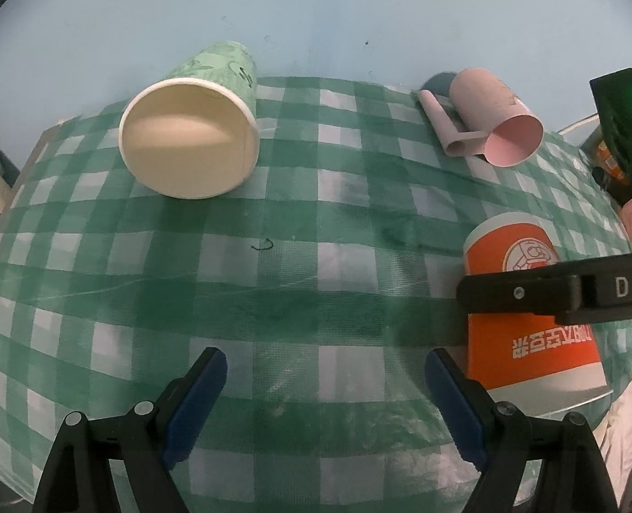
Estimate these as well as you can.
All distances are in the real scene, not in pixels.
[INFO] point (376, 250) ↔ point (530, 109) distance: 37.8 centimeters.
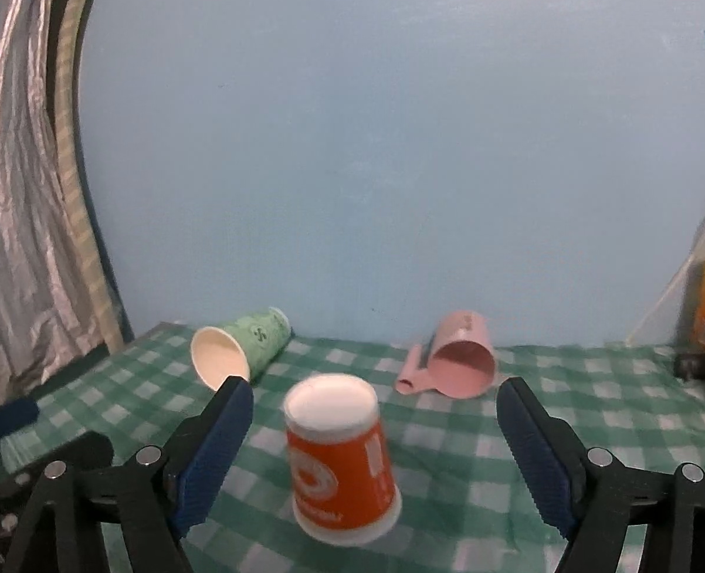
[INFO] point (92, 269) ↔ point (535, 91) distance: 78.4 centimeters.
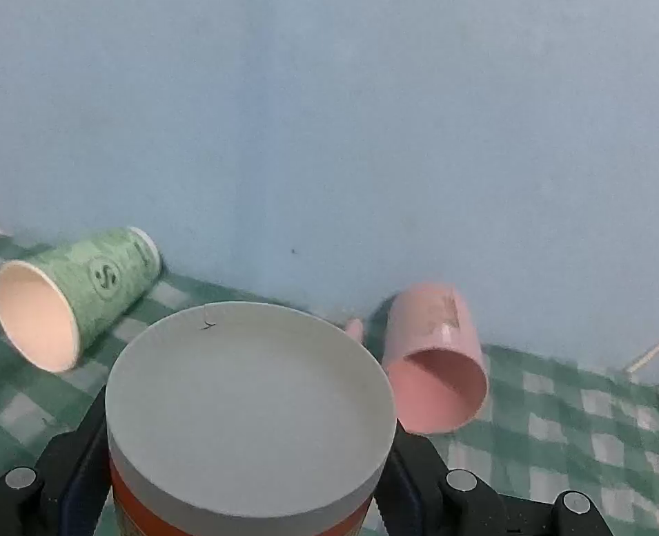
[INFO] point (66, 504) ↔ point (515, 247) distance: 35.4 centimeters.
